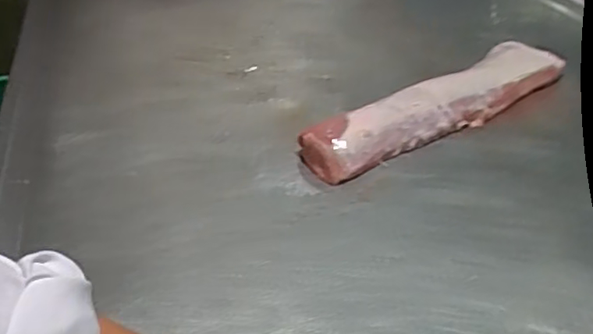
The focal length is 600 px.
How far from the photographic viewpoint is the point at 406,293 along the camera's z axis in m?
0.63

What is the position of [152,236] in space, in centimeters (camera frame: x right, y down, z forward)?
(-17.2, 8.3, 71.4)

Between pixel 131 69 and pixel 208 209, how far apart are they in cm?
52.2

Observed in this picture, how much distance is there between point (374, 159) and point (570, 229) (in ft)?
0.84

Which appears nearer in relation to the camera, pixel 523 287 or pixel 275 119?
pixel 523 287

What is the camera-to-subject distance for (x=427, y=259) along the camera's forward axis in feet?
2.20

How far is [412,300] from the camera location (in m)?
0.62

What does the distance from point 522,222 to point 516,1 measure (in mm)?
822

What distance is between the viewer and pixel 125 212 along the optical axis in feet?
2.46

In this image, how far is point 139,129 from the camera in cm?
93.6

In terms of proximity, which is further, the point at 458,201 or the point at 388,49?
the point at 388,49

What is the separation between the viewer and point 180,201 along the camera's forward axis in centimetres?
76.8

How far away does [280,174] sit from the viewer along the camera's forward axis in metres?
0.82

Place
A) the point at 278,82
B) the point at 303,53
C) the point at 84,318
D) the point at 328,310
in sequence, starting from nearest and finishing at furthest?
the point at 84,318
the point at 328,310
the point at 278,82
the point at 303,53

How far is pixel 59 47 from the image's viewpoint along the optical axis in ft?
4.06

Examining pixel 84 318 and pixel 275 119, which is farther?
pixel 275 119

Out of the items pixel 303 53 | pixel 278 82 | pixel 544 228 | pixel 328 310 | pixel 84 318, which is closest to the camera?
pixel 84 318

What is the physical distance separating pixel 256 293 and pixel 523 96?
0.58 meters

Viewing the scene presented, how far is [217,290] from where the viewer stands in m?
0.65

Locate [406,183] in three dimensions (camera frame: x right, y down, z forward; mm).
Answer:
(146, 22, 791)

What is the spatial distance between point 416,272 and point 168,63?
716mm

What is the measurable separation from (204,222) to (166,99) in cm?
36.2

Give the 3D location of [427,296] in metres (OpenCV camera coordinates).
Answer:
(0.137, 0.135, 0.623)
